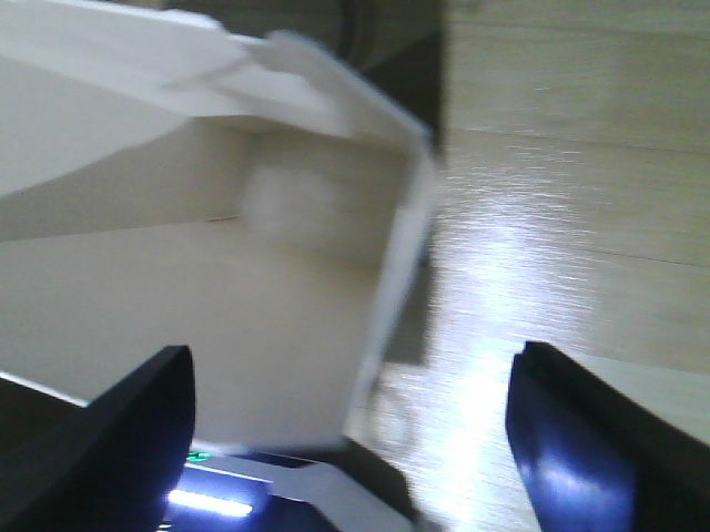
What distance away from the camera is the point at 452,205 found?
69.5 cm

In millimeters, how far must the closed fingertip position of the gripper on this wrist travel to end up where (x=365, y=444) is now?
672

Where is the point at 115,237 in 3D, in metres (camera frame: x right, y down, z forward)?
(-0.206, -0.008, 0.472)

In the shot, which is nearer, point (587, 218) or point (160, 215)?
point (160, 215)

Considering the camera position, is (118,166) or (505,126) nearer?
(118,166)

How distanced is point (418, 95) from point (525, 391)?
618 millimetres

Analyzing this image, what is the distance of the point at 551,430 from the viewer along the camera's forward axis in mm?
100

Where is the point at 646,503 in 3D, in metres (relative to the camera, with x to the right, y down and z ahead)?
(0.037, 0.033, 0.070)

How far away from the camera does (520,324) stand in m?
0.68

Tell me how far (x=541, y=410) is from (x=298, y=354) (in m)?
0.30

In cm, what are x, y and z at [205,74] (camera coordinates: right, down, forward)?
(-10.1, -11.5, 37.0)

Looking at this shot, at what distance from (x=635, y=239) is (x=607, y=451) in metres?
0.64

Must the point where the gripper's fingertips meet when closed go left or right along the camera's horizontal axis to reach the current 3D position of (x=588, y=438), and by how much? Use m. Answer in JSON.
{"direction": "right", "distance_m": 0.036}

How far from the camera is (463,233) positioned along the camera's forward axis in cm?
68.7

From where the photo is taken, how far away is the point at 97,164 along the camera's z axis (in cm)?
44.5

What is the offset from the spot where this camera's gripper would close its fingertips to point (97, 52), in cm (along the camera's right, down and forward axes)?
(-16.5, -15.4, 23.1)

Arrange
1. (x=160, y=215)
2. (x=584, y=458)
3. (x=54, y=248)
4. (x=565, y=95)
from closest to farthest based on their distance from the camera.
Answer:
(x=584, y=458) → (x=54, y=248) → (x=160, y=215) → (x=565, y=95)

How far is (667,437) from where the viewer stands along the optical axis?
81 millimetres

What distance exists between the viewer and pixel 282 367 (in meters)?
0.37

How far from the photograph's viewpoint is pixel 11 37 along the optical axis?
317 mm

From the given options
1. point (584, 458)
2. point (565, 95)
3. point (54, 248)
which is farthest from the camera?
point (565, 95)

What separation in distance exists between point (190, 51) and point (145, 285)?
7.71 inches

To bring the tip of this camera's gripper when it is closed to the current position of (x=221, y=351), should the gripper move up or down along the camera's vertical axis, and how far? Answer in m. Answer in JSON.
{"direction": "down", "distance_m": 0.041}

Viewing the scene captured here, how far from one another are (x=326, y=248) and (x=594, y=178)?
33.5 cm

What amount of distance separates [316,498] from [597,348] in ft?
1.25

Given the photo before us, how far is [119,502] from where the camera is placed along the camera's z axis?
0.271 ft
